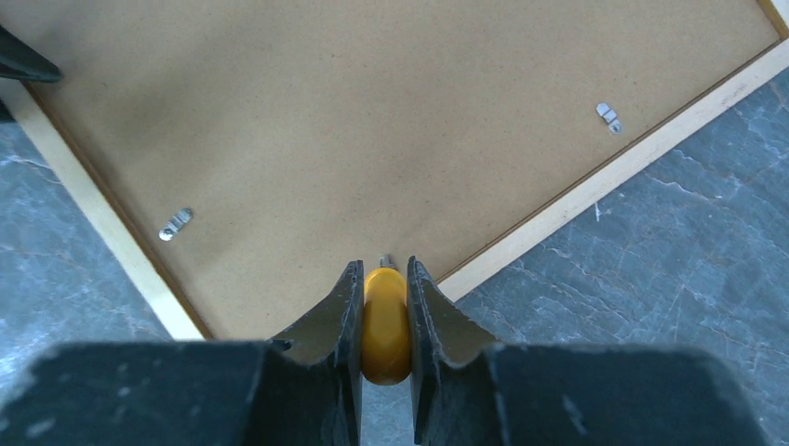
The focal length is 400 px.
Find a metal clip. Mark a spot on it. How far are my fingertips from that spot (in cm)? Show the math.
Where the fingertips would meet: pixel (388, 269), depth ≈ 15.0 cm
Metal clip: pixel (607, 111), depth ≈ 26.4 cm
Ahead = object depth - fingertip depth = 26.4 - 15.0 = 11.4 cm
Right of the fingertips ≈ 14.3 cm
Down from the fingertips ≈ -9.1 cm
Total distance = sqrt(ahead^2 + right^2 + down^2) = sqrt(11.4^2 + 14.3^2 + (-9.1)^2) = 20.4 cm
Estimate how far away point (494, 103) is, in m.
0.257
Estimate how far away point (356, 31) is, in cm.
25.2
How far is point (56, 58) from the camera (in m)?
0.241
